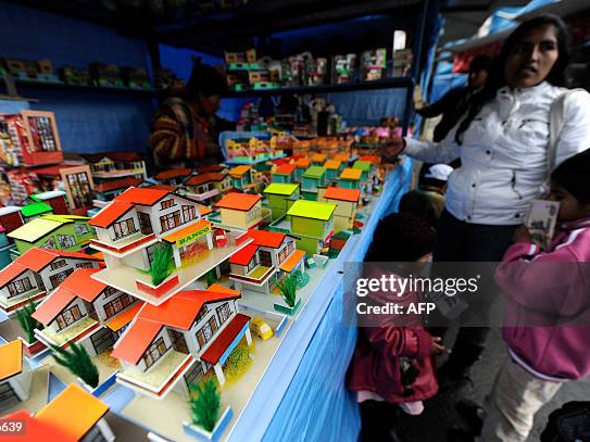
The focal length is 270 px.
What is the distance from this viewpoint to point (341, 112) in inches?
173

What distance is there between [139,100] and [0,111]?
2.10 metres

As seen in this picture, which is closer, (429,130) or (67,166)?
(67,166)

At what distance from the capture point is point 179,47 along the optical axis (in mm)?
3805

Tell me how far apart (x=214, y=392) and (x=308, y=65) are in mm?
3149

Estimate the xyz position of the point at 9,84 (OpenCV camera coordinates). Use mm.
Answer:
(-2136, -1021, 1885)

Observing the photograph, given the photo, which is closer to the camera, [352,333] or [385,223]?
[352,333]

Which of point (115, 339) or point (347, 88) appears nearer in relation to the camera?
point (115, 339)

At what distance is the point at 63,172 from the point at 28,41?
225 cm

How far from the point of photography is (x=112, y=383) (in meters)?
0.72

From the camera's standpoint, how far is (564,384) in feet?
6.30

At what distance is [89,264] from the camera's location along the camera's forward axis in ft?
3.18

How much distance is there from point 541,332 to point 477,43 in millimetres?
8831

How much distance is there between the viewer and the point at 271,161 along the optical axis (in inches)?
97.9

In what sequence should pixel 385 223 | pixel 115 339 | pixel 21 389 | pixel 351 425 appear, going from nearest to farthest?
pixel 21 389 → pixel 115 339 → pixel 351 425 → pixel 385 223

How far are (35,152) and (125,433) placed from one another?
181 cm

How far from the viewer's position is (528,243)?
1.34m

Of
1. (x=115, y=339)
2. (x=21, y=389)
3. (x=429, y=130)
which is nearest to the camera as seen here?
(x=21, y=389)

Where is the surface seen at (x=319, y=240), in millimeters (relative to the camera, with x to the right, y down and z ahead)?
(116, 94, 1286)

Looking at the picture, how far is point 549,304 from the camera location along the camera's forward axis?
116 centimetres

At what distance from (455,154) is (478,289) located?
1004 millimetres

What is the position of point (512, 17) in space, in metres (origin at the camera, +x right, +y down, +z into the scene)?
(4.10, -3.85, 5.23)

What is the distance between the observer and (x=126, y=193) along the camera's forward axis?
81 cm
